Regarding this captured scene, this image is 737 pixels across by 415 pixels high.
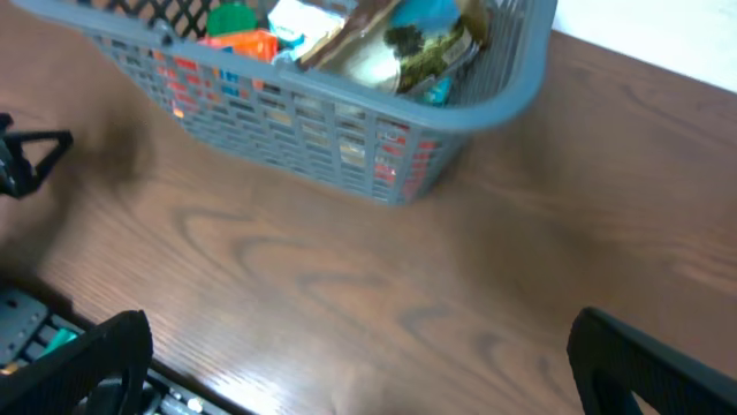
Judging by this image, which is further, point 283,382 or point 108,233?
point 108,233

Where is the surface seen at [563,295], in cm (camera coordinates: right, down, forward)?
(25.6, 11.6, 48.0)

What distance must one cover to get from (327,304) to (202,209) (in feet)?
0.73

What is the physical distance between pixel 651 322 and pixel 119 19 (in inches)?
25.32

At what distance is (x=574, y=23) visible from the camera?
631mm

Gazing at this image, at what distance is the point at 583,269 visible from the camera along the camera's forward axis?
1.616ft

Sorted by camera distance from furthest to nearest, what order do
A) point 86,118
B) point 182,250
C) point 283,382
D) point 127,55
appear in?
point 86,118 > point 182,250 > point 283,382 > point 127,55

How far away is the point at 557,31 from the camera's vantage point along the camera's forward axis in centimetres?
65.0

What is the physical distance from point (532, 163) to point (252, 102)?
41.2 cm

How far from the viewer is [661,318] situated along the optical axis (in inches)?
18.48

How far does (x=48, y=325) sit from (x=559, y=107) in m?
0.76

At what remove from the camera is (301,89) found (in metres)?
0.26

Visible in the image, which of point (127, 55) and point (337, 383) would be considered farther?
point (337, 383)

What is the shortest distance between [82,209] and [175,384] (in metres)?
0.28

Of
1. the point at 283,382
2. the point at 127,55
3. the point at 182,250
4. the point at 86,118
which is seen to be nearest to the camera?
the point at 127,55

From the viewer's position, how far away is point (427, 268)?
1.611 feet

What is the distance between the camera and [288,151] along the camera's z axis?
0.43 m

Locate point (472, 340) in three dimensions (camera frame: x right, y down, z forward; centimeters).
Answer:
(13.2, 16.6, 45.8)

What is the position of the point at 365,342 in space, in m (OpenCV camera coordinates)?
(0.001, 0.168, 0.457)

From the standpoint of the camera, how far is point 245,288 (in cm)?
47.9

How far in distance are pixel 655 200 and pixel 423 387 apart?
42.3 centimetres

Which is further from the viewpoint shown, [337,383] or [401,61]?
[337,383]

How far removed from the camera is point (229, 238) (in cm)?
50.4
